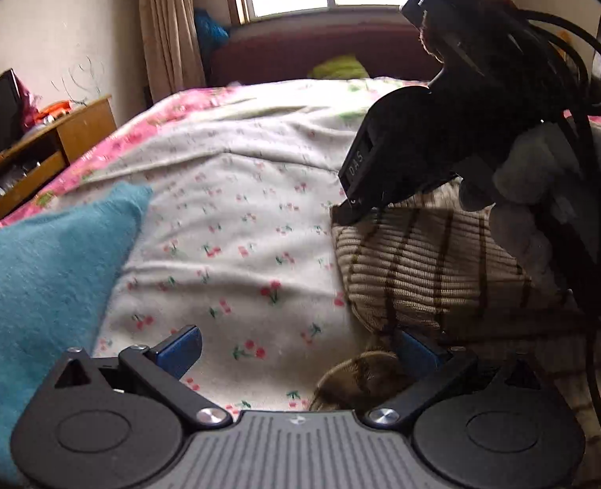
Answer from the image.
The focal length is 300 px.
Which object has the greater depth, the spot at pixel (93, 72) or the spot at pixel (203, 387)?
spot at pixel (93, 72)
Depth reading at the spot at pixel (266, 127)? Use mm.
448
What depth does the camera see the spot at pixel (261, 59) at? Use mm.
1775
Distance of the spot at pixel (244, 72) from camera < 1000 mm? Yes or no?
no
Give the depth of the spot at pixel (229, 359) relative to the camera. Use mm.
158
